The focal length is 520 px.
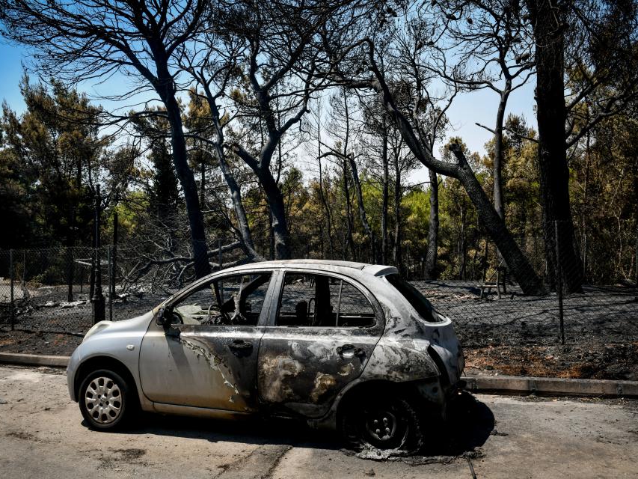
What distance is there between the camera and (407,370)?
4.25 metres

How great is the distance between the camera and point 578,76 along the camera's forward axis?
22493 millimetres

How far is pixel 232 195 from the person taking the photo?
2190 centimetres

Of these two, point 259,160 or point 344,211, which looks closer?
point 259,160

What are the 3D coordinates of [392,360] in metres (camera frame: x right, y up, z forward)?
(0.60, -1.00, 4.30)

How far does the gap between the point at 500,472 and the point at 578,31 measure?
7328 mm

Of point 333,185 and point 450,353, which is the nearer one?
point 450,353

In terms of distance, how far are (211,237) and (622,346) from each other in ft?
67.4

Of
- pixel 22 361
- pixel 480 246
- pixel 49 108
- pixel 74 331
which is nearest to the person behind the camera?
pixel 22 361

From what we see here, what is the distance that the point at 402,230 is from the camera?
176 feet

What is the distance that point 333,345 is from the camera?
14.8 feet

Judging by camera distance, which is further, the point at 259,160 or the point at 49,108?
the point at 49,108

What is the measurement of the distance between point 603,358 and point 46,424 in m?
7.09

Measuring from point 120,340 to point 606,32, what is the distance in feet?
28.1

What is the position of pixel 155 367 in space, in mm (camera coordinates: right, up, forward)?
(-1570, -1228, 5020)

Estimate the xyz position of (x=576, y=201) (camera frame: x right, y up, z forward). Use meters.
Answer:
(16.89, 2.48, 34.29)

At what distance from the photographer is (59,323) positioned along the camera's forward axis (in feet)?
41.5

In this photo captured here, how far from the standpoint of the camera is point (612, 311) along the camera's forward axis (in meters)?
10.8

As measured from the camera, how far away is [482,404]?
19.7 ft

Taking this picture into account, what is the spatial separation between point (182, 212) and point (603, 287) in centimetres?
1846

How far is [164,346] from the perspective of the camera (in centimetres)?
502

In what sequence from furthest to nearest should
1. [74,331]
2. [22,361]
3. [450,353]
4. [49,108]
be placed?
[49,108] → [74,331] → [22,361] → [450,353]

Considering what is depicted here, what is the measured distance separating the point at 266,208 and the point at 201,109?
860cm
